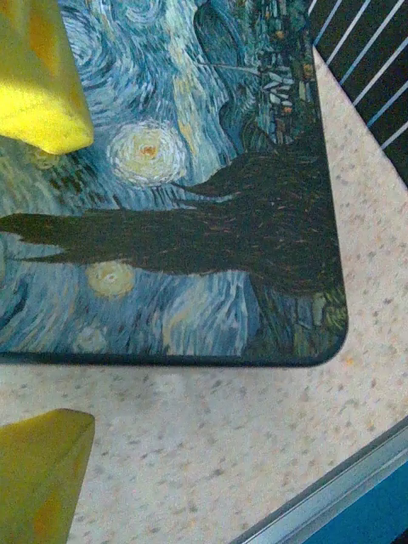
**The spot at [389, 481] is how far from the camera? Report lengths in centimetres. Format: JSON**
{"result_cm": 15.9}

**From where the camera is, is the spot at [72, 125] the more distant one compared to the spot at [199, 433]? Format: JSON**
{"result": false}

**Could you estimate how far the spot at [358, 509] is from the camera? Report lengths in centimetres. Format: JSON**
{"result_cm": 15.3}

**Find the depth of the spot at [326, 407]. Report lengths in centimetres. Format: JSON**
{"result_cm": 16.0}

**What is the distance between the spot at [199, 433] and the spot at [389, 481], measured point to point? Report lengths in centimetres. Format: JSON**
{"result_cm": 9.8}

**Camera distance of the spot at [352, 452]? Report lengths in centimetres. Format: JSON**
{"result_cm": 15.6}

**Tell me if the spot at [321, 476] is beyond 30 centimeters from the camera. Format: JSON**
{"result": false}

